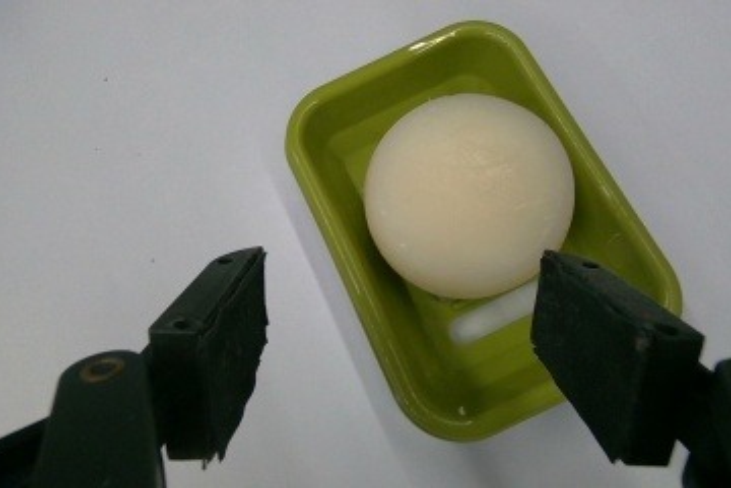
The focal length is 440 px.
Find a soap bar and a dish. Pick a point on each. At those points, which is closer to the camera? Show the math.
Soap bar: pixel (470, 192), depth: about 13.2 cm
Dish: pixel (334, 131), depth: about 17.1 cm
Comparison: 13.2 < 17.1
Answer: soap bar
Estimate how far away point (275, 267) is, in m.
0.182
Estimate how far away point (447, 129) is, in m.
0.137
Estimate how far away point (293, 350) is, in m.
0.174
